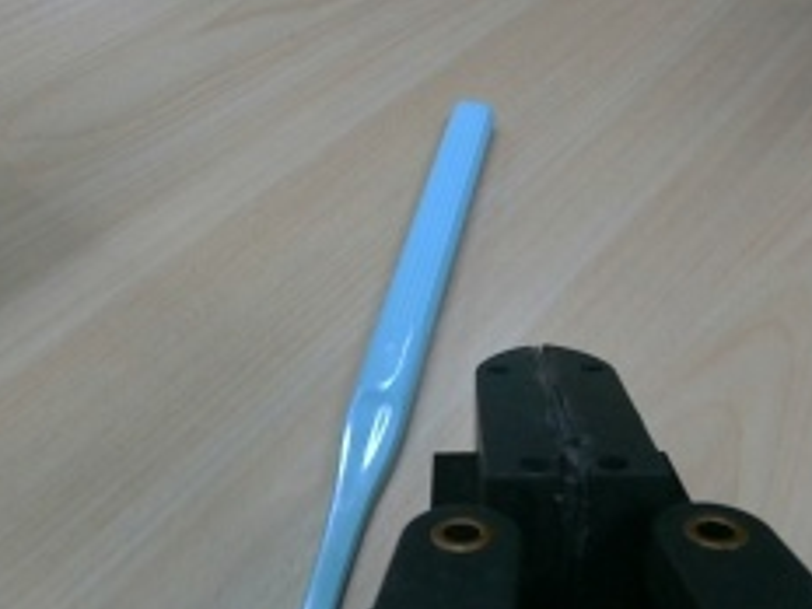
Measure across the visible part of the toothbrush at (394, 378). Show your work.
Real size ≈ 1.3 cm
Endpoints: (362, 369), (419, 386)
Size in pixels = sqrt((419 - 362)^2 + (386 - 369)^2) = 59 px
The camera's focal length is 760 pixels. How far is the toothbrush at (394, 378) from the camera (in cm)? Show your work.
Distance = focal length * real size / size in pixels = 760 * 1.3 / 59 = 16.7 cm
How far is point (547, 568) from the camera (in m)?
0.077
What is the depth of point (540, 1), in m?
0.270
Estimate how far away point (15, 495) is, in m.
0.147
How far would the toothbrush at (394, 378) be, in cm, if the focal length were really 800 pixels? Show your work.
Distance = focal length * real size / size in pixels = 800 * 1.3 / 59 = 17.6 cm
